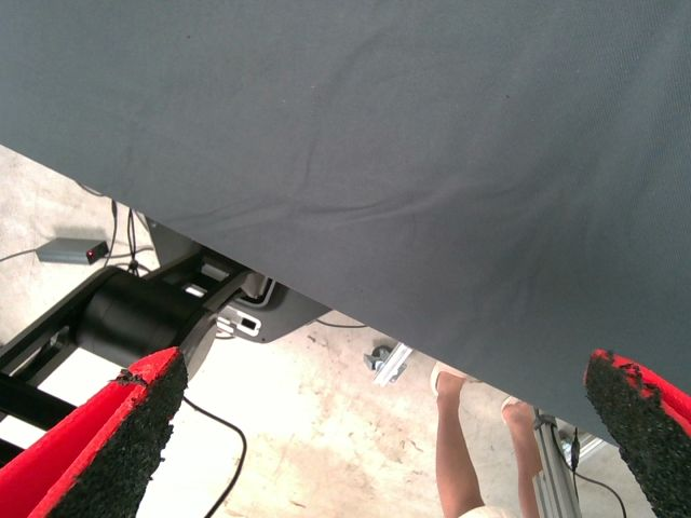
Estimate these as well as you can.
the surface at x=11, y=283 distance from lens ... 134.1 centimetres
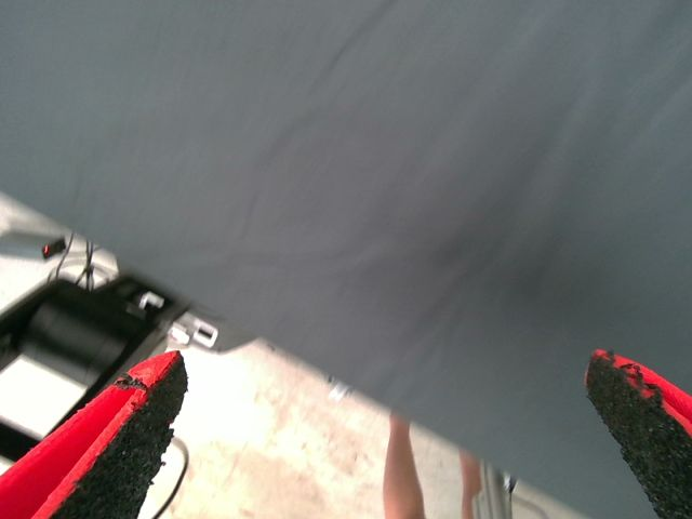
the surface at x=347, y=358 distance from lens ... 30.8 centimetres
